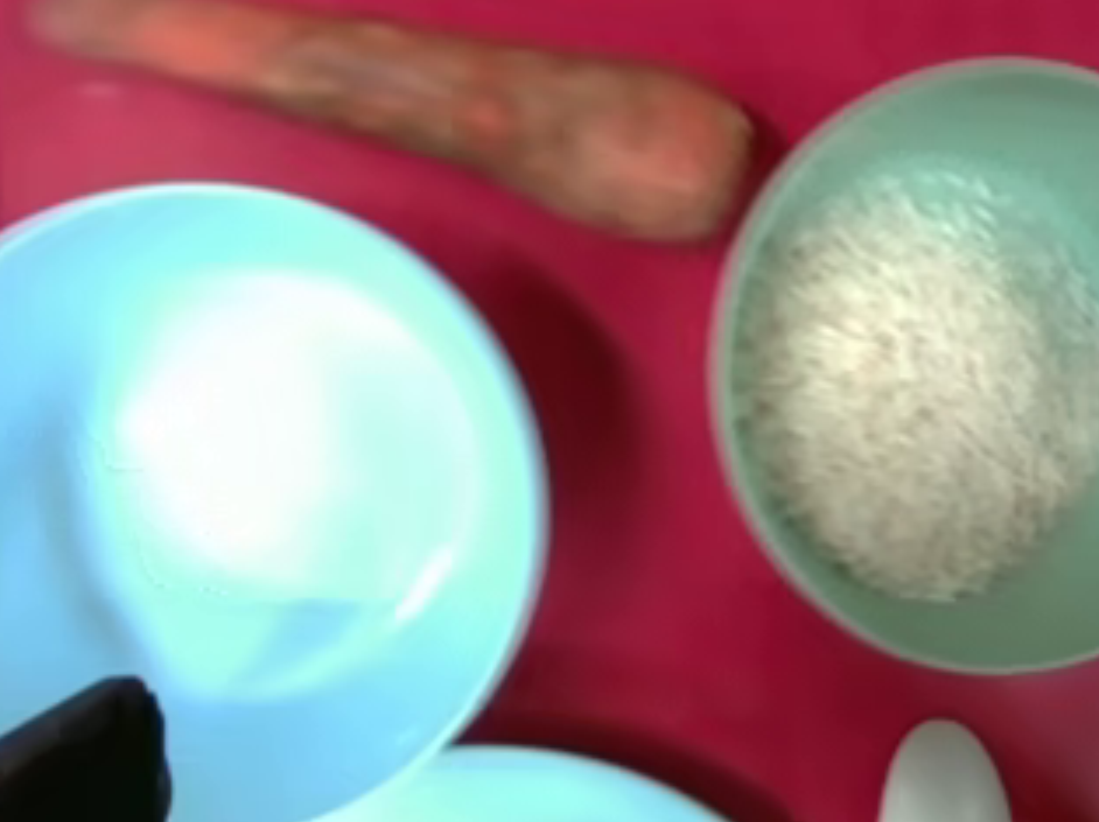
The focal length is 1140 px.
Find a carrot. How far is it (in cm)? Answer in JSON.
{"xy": [397, 89], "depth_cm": 22.4}
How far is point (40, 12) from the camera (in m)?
0.226
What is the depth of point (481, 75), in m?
0.223
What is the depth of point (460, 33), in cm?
23.0
